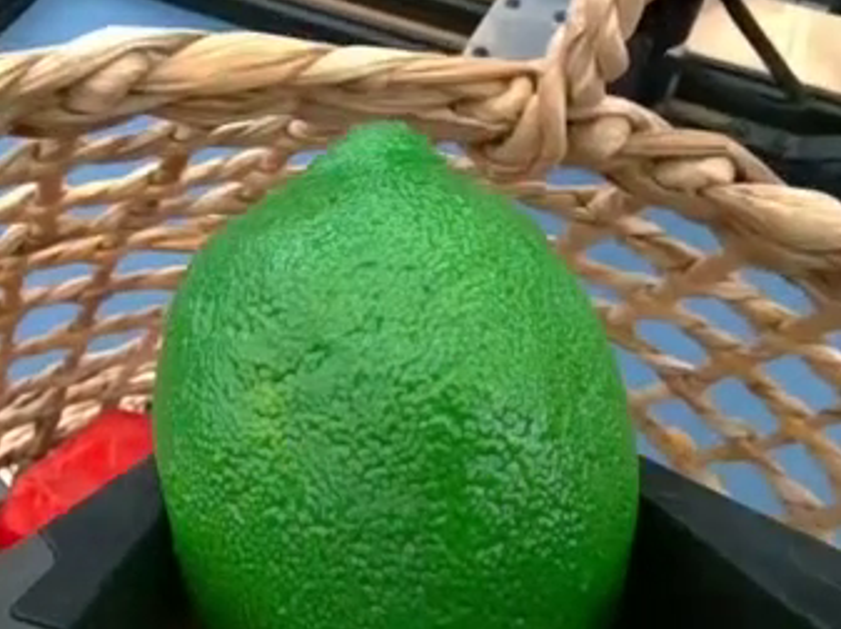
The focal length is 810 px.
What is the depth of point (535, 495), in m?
0.068
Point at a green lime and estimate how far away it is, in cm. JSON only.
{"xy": [393, 438], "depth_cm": 6.7}
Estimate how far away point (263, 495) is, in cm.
7.0
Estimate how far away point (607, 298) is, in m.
0.218
